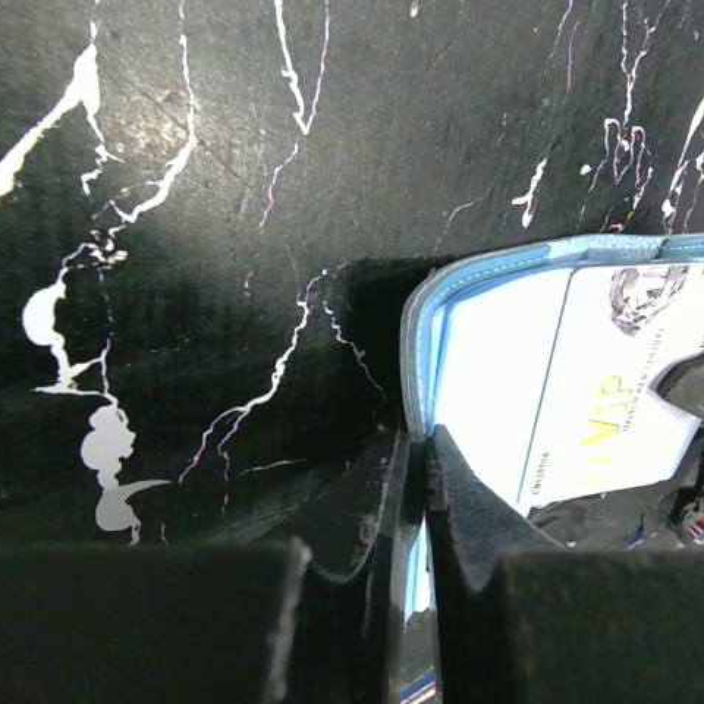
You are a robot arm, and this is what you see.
In the gripper's forward direction, the gap from the tips to the white credit card measures 0.04 m.
Horizontally, the white credit card is offset from the gripper to the right.
